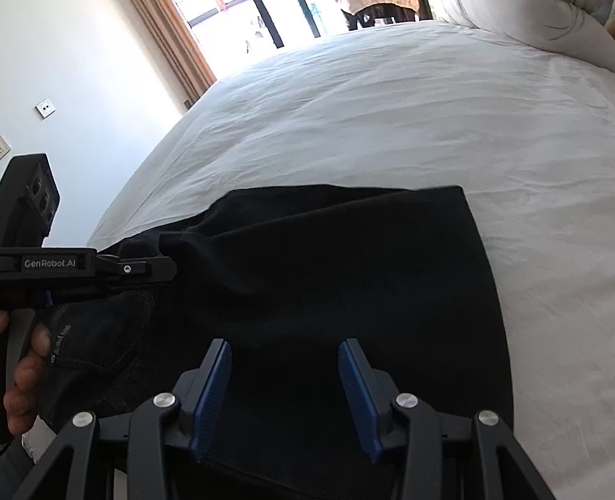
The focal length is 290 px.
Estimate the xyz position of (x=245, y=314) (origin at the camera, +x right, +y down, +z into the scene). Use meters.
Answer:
(-0.040, 0.042, 0.182)

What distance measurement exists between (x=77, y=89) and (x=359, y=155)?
58.24 inches

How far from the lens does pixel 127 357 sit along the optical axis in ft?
0.610

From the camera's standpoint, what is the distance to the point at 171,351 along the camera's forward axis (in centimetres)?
18.0

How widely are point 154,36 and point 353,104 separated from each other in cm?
204.2

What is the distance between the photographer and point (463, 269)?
15.5 centimetres

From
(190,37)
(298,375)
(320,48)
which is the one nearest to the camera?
(298,375)

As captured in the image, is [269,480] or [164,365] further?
[164,365]

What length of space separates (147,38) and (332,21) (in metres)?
1.404

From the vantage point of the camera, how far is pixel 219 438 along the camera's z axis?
130 mm

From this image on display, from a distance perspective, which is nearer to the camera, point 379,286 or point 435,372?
point 435,372

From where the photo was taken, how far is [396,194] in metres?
0.202

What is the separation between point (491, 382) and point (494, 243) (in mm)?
96

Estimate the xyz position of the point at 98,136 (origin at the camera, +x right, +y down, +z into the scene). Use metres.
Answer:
(-1.018, -0.592, 1.082)

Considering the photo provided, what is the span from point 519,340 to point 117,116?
5.798 ft

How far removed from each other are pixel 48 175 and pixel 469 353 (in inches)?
12.60

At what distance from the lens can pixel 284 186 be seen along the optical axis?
0.858 ft

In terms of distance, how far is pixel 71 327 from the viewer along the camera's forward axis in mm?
228

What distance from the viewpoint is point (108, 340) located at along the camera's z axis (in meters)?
0.202

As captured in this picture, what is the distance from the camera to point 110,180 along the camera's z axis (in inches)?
45.96

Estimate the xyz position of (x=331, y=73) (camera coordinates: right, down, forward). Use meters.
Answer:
(0.061, -0.398, 0.561)

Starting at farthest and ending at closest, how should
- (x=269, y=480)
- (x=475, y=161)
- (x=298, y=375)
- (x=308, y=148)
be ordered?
(x=308, y=148) > (x=475, y=161) > (x=298, y=375) > (x=269, y=480)

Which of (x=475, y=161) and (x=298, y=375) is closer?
(x=298, y=375)
